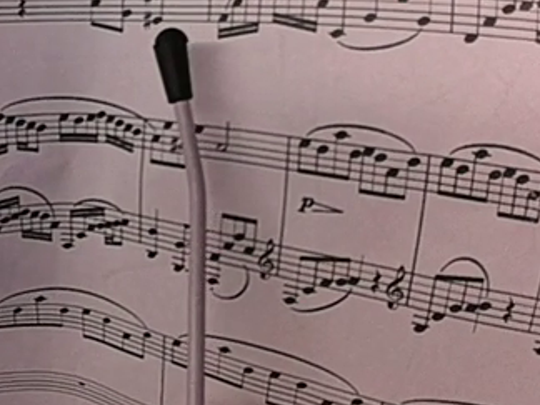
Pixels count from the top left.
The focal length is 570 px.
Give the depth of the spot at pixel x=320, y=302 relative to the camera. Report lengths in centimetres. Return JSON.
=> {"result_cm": 10.5}
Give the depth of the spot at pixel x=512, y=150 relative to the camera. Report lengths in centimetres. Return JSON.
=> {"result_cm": 8.7}
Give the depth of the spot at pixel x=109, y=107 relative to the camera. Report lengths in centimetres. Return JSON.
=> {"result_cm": 11.3}
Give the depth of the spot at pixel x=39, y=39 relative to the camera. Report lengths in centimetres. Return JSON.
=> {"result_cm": 11.0}
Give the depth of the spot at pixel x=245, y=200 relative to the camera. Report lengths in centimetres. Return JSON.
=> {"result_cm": 10.7}
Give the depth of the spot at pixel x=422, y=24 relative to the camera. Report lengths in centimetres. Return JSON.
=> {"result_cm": 8.9}
